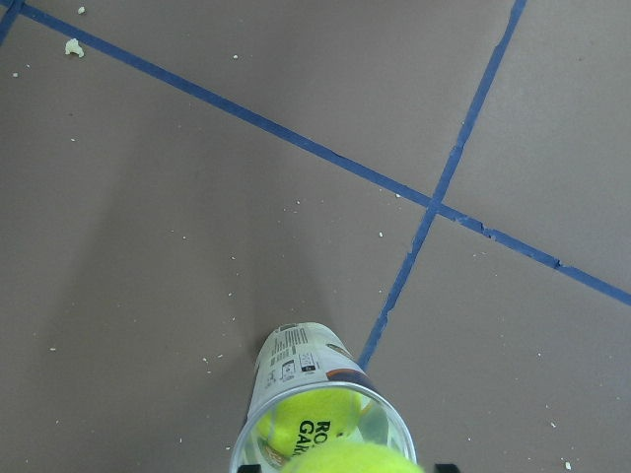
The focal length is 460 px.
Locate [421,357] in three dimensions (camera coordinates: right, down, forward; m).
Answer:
(0.093, 0.104, 0.400)

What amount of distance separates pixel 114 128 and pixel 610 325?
1.547ft

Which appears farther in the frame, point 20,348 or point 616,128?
point 616,128

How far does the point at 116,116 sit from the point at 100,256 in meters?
0.120

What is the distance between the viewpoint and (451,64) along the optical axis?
1.350 feet

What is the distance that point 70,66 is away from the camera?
38.9 cm

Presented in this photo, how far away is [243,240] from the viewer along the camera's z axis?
15.46 inches

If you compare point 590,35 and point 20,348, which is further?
point 590,35

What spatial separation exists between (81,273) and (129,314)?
5.3cm

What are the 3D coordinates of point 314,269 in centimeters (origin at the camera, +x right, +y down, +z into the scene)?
(-0.1, 2.7, 39.6)

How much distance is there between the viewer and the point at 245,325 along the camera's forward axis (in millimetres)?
390

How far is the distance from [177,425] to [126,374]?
0.060m

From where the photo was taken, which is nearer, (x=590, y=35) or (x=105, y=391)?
(x=105, y=391)

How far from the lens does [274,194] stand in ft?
1.299

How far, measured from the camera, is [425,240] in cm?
40.4

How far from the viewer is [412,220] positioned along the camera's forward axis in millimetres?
404

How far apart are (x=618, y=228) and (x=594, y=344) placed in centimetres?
10.8

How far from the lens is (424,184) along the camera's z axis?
40.5 cm

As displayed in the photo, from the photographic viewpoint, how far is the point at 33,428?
1.236ft

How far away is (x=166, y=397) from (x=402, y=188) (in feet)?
0.886

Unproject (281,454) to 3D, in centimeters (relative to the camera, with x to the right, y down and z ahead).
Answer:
(-1.6, 10.3, 21.7)
